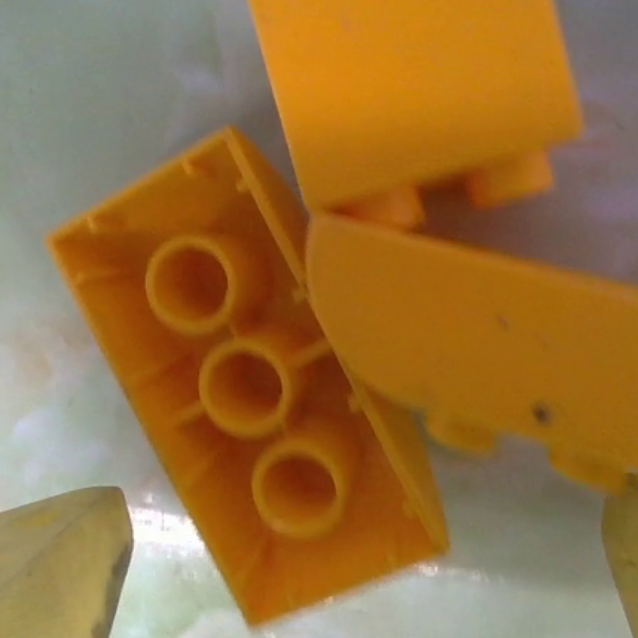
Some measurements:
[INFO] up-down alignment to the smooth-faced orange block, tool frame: up by 0.068 m
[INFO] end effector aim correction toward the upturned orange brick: left by 0.018 m and up by 0.022 m
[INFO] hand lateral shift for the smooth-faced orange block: right by 0.004 m
